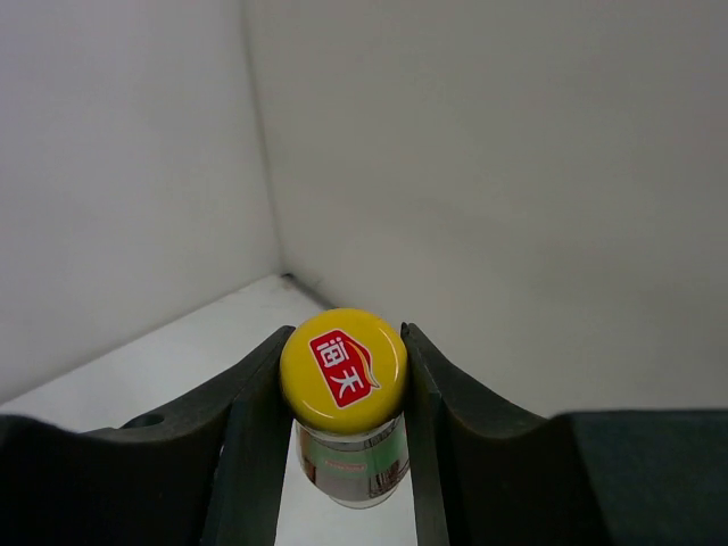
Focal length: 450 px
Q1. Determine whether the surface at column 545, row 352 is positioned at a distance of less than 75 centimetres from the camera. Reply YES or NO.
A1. YES.

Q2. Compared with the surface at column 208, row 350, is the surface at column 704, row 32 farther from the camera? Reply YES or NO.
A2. NO.

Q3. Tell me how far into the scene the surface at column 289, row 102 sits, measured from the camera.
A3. ~68.4 centimetres.

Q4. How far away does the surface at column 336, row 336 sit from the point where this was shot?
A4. ~11.4 centimetres.

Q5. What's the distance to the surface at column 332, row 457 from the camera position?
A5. ~12.6 centimetres.

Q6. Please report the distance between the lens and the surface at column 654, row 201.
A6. ~37.6 centimetres.

